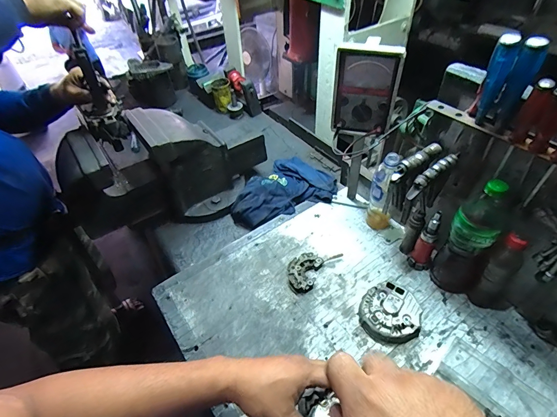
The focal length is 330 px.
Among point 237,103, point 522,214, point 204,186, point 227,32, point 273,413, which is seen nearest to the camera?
point 273,413

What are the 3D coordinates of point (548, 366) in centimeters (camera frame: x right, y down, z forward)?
(48.0, 28.1, 59.2)

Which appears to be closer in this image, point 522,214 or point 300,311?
point 522,214

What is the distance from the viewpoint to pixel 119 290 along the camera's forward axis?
1778 mm

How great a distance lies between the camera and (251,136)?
942 millimetres

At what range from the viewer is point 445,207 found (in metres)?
0.694

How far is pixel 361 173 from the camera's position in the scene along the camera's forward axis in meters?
0.877

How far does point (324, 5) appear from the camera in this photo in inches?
38.09

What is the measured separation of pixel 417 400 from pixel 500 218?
0.470m

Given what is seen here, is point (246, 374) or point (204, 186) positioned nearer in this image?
point (246, 374)

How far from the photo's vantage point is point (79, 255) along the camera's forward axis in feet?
3.202

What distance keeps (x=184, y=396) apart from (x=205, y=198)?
596 mm

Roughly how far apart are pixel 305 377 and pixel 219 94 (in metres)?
1.090

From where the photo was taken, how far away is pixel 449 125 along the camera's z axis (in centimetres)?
60.6

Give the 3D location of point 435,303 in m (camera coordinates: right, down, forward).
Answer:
(0.324, 0.196, 0.689)

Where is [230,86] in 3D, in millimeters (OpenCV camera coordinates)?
(-189, -479, 1306)

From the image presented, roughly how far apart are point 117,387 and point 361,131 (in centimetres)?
60.7

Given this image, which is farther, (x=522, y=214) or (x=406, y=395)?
(x=522, y=214)

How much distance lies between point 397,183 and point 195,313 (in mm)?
485

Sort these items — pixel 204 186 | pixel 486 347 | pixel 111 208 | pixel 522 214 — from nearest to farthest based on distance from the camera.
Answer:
pixel 522 214 < pixel 486 347 < pixel 111 208 < pixel 204 186

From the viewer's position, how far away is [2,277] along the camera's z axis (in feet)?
2.500

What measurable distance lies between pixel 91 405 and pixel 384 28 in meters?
1.200

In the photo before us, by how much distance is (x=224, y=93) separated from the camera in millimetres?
1252
